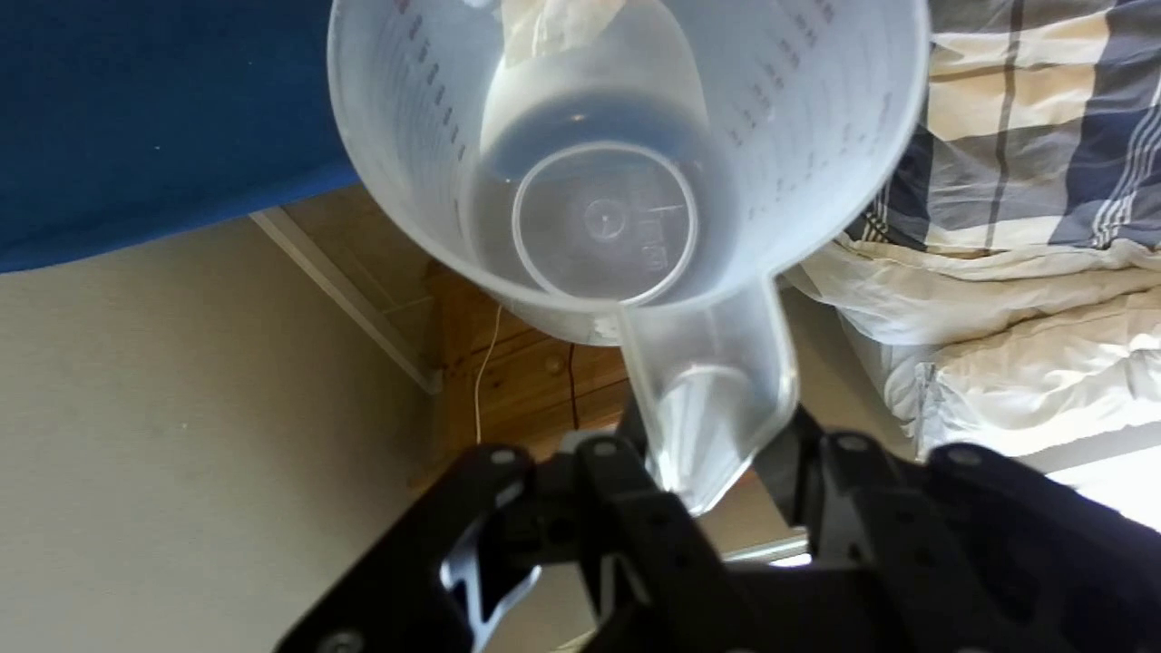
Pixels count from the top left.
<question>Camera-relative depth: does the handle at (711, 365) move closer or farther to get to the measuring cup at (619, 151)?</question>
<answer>farther</answer>
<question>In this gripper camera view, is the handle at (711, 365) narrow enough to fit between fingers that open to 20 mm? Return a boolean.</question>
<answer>false</answer>
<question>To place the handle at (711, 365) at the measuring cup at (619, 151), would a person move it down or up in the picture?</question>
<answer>up</answer>
